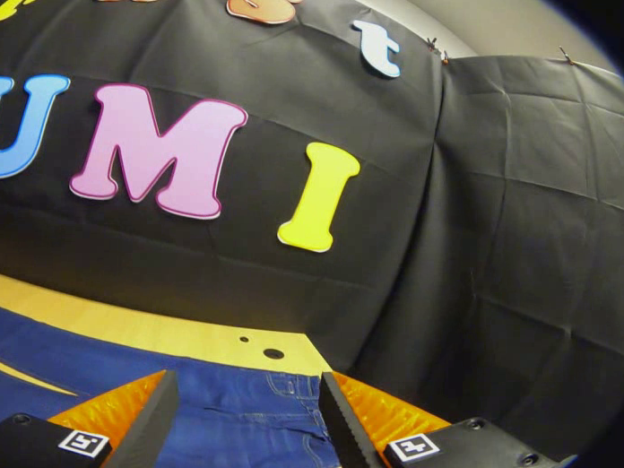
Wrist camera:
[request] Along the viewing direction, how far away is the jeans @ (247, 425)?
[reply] 31.9 cm
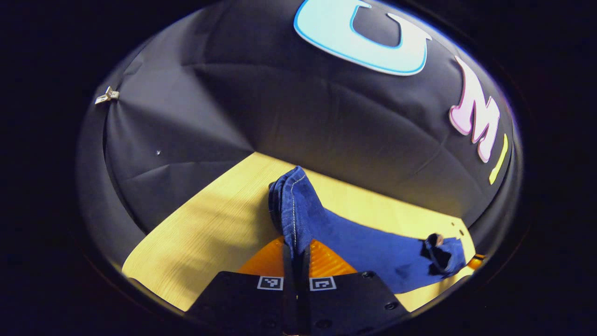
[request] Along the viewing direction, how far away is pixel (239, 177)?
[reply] 36.2 cm
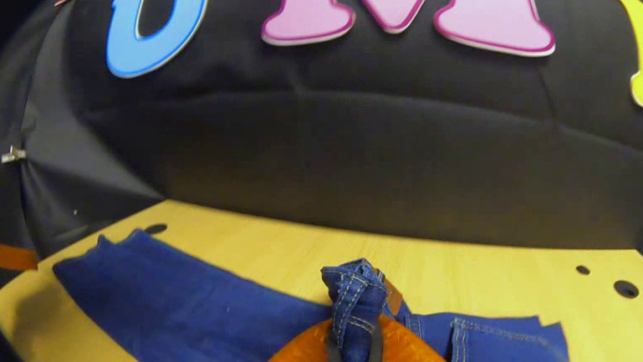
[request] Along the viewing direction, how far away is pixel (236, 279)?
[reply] 32.8 cm
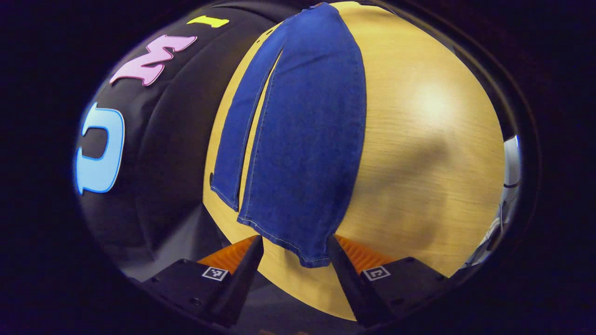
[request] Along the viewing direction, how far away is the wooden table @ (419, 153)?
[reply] 10.6 cm
